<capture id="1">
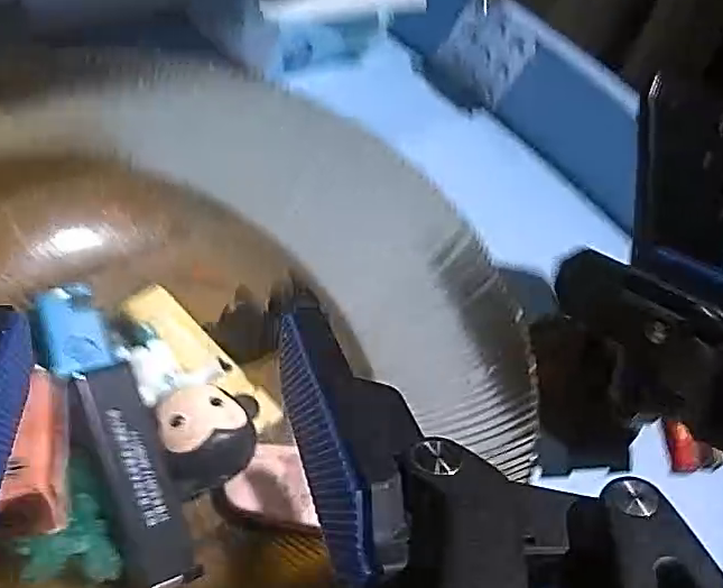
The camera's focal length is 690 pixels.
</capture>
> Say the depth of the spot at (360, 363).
33.0 cm
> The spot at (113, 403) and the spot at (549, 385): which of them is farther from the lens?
the spot at (549, 385)
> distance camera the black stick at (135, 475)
21.2 cm
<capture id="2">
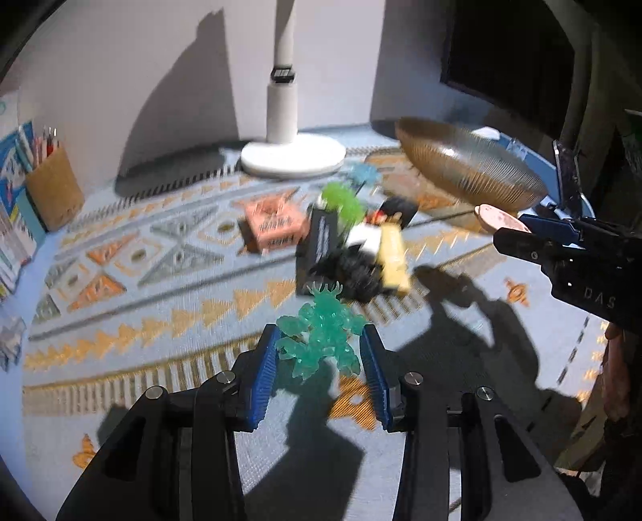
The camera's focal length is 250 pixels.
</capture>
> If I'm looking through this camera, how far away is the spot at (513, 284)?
20.1 cm
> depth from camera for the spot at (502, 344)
15.5 cm
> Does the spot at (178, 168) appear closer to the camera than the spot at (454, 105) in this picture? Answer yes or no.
yes
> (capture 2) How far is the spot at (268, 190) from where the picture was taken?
28.3 cm
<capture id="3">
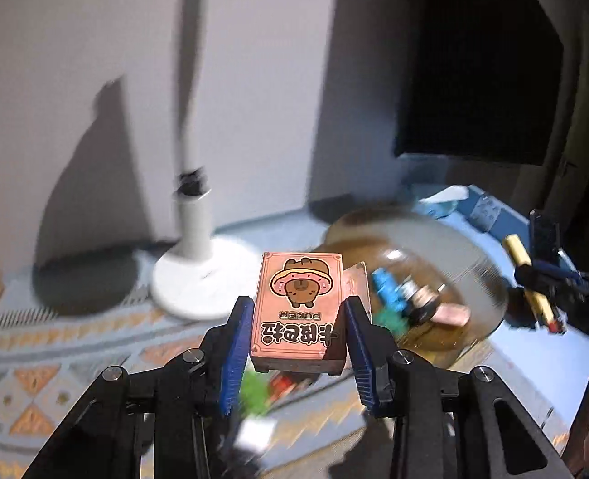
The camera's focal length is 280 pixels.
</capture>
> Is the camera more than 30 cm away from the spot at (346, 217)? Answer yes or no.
yes
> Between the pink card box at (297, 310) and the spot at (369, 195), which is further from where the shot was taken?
the spot at (369, 195)
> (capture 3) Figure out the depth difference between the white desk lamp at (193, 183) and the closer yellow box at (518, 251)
15.4 cm
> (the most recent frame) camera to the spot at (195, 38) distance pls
22.0 cm
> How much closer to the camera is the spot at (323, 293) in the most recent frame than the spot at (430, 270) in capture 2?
8.6 cm
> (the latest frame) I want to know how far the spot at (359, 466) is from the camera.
18.7 cm
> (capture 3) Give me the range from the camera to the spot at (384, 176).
56.0 cm
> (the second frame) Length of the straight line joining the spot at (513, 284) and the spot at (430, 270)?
10.6 cm
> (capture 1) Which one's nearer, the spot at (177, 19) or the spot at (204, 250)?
the spot at (204, 250)
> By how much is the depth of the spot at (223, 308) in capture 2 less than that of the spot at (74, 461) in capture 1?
4.0 cm
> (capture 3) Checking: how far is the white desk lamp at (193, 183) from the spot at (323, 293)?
25.5 cm
